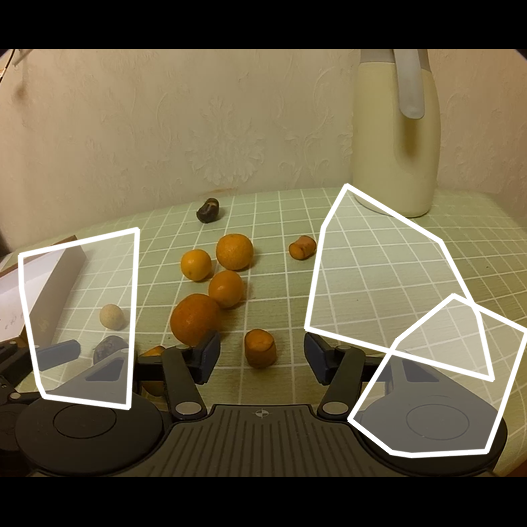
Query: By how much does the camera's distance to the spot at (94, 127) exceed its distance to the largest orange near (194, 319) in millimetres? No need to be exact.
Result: 167 mm.
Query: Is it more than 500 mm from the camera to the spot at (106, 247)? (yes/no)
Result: No.
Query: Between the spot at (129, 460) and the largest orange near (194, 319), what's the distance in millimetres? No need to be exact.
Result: 149 mm.
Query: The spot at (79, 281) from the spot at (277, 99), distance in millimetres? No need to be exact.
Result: 416 mm.
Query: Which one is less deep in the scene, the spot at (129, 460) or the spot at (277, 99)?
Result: The spot at (129, 460).
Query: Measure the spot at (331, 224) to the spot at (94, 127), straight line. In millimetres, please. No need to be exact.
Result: 464 mm.
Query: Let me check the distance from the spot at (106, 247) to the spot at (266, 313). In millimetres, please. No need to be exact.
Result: 306 mm.
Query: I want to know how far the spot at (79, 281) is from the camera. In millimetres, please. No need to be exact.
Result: 296 mm.
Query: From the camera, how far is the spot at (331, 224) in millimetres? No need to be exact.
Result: 320 mm.
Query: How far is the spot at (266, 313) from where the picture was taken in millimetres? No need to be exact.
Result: 218 mm.
